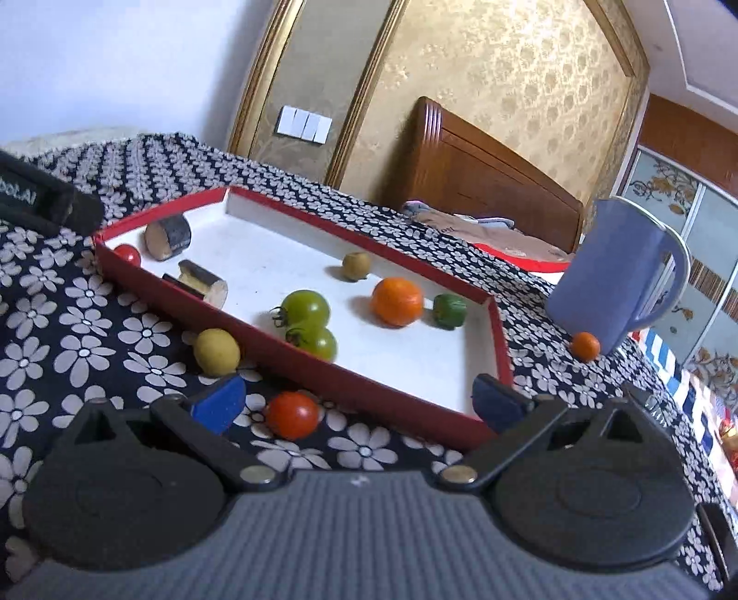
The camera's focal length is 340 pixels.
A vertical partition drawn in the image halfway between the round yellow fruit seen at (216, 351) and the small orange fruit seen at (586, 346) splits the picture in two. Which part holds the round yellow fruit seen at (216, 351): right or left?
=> left
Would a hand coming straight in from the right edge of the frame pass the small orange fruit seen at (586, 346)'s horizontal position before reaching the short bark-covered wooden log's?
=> yes
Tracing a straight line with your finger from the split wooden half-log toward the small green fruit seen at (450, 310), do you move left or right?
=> right
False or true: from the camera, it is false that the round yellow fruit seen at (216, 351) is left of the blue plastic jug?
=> false
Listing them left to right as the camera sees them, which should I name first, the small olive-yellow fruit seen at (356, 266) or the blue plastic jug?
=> the small olive-yellow fruit
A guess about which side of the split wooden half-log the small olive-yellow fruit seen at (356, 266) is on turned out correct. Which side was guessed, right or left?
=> right
